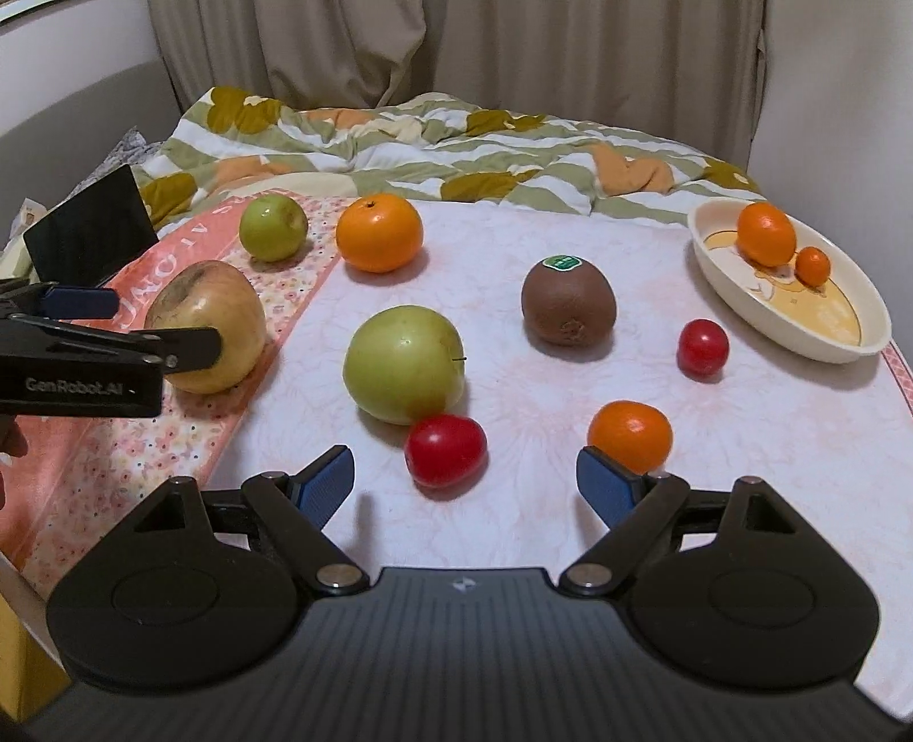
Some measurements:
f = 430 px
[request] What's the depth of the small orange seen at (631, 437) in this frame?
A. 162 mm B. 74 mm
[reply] A
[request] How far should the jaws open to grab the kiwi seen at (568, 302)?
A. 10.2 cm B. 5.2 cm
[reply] B
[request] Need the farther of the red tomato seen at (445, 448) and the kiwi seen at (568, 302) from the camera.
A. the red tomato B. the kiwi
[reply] B
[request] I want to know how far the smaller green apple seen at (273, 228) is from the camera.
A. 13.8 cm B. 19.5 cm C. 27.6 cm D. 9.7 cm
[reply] C
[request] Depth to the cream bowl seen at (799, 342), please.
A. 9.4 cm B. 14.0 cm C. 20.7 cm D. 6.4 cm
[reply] C
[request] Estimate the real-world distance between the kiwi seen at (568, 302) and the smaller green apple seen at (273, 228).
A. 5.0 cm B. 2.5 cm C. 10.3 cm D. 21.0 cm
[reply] D
